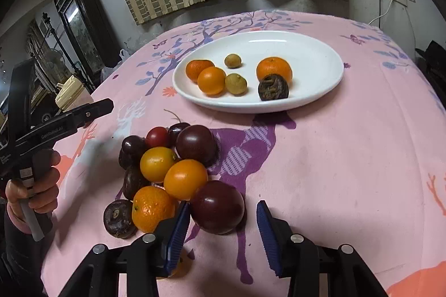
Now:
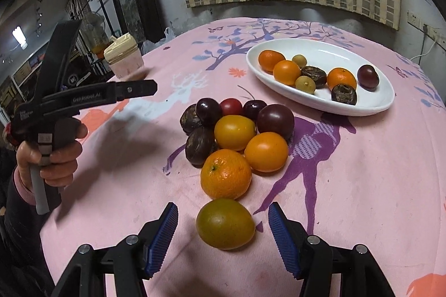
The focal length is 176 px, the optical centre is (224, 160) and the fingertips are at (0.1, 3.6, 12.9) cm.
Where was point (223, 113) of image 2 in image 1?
[147, 146]
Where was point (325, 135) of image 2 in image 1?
[256, 141]
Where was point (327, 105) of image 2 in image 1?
[255, 107]
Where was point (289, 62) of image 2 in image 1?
[212, 69]
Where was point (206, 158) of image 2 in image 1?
[134, 196]
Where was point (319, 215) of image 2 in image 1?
[250, 236]
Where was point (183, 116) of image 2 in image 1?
[120, 155]
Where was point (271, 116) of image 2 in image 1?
[188, 140]
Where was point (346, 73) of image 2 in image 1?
[276, 62]
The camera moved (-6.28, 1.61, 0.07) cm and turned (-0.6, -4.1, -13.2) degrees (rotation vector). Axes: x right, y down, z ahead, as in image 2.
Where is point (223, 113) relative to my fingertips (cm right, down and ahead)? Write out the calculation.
Match in image 1: (147, 146)
Lens distortion: too large to triangulate
Depth by eye ≈ 19.1 cm
Right of the camera ≈ -0.1 cm
Down from the camera ≈ -5.3 cm
From the fingertips = (right, down, depth) - fingertips = (-0.1, -5.3, 19.1) - (0.1, 3.6, 12.9) = (-0.2, -8.9, 6.2) cm
Between the fingers? no
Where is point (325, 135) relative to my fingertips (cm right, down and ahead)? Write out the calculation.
Match in image 1: (256, 141)
Lens distortion: too large to triangulate
Depth by eye ≈ 17.2 cm
Right of the camera ≈ 11.3 cm
Down from the camera ≈ -2.8 cm
From the fingertips = (right, down, depth) - fingertips = (11.3, -2.8, 17.2) - (0.1, 3.6, 12.9) = (11.2, -6.4, 4.3) cm
Between the fingers? no
